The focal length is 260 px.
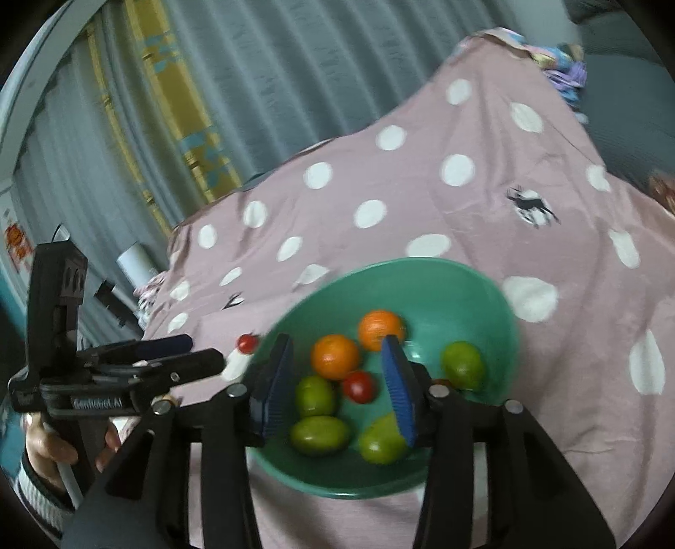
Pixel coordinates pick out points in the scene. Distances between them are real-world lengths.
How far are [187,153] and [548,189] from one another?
1.250 m

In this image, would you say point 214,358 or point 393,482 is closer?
point 393,482

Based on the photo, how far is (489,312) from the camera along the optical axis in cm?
16.4

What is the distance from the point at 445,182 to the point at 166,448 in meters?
0.525

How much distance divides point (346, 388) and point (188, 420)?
0.165 m

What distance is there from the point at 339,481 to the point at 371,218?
18.43 inches

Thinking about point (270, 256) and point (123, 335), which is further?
point (123, 335)

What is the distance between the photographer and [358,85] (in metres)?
0.817

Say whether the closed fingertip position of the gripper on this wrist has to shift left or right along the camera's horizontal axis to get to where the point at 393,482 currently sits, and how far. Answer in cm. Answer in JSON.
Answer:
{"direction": "right", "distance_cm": 2.3}

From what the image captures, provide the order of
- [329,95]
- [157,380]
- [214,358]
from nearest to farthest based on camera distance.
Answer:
[157,380], [214,358], [329,95]

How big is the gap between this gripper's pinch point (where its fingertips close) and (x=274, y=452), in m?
0.098

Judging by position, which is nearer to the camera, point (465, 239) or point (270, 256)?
point (465, 239)

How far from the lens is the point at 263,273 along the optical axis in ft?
1.899

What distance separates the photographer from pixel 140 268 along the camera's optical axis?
1.082m

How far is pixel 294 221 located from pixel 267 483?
0.563 m

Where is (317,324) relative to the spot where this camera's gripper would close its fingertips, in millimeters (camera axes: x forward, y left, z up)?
(132, 23, -13)

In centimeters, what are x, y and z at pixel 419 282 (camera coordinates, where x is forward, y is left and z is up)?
(23.1, -7.4, -0.6)

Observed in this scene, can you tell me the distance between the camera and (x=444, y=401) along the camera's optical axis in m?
0.071

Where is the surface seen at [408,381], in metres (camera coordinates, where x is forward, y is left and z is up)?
(0.085, -0.025, -0.038)

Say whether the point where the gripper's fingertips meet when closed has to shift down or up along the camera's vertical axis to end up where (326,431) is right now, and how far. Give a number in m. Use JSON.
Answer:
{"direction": "down", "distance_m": 0.083}

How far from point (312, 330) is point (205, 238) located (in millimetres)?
623

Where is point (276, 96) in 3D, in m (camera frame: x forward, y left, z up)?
(0.846, 0.255, 0.729)

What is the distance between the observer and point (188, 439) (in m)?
0.063

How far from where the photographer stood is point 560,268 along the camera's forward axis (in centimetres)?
22.8

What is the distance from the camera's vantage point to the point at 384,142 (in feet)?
1.756

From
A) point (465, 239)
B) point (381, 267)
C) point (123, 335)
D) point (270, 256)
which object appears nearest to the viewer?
point (381, 267)

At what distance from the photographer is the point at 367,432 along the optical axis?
0.155m
